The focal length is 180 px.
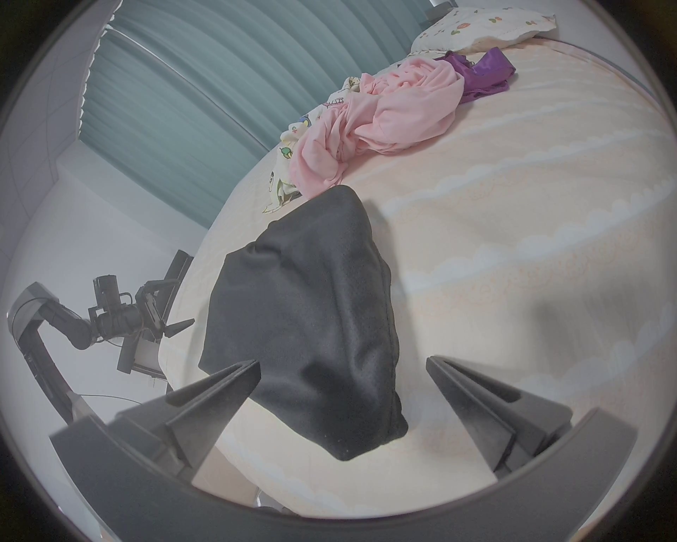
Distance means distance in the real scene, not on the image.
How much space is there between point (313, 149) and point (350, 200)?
0.359 feet

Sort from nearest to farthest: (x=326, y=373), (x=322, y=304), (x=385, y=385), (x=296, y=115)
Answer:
(x=385, y=385)
(x=326, y=373)
(x=322, y=304)
(x=296, y=115)

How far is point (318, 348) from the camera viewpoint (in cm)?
11.3

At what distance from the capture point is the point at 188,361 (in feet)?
1.024

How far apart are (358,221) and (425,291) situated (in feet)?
0.224

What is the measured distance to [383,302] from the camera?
4.12 inches

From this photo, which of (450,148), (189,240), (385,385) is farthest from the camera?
(189,240)

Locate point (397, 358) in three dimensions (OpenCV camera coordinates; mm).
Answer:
(34, 51, 97)

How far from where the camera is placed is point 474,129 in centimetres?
13.7

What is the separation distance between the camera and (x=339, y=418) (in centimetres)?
8.4

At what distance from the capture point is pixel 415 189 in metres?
0.152

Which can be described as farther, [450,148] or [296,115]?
[296,115]

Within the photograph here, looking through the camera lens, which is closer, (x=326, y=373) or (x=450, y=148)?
(x=326, y=373)

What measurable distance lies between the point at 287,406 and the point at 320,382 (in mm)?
35

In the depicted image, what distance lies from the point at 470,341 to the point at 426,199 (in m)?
0.114

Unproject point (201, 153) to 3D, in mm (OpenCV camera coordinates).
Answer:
(-1355, -1171, 1356)

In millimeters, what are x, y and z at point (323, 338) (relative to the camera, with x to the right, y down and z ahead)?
(-9, 43, 113)

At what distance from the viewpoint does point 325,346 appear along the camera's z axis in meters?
0.110

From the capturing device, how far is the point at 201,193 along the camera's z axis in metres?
1.785

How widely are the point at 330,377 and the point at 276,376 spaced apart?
2.02 inches

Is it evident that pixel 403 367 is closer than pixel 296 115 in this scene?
Yes

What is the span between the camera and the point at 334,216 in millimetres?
147
